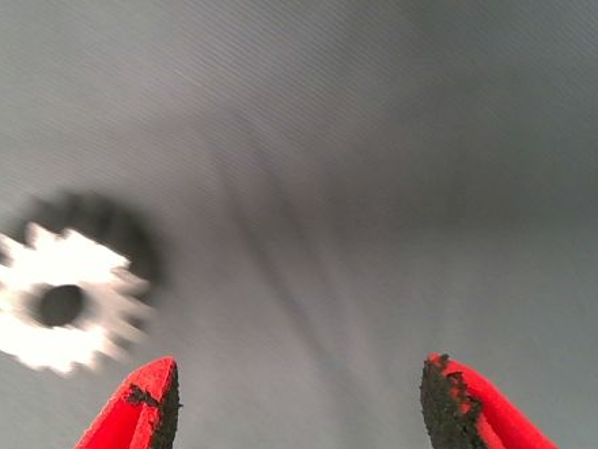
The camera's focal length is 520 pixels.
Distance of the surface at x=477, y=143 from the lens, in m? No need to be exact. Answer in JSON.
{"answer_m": 0.14}

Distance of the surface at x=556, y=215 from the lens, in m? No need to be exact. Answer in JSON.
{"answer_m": 0.15}

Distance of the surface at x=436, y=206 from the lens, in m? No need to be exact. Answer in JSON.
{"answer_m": 0.15}

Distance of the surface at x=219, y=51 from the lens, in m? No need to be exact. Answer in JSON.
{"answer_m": 0.12}

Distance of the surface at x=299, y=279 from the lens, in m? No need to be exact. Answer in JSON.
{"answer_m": 0.15}

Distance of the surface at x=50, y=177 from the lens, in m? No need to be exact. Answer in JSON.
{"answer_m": 0.13}

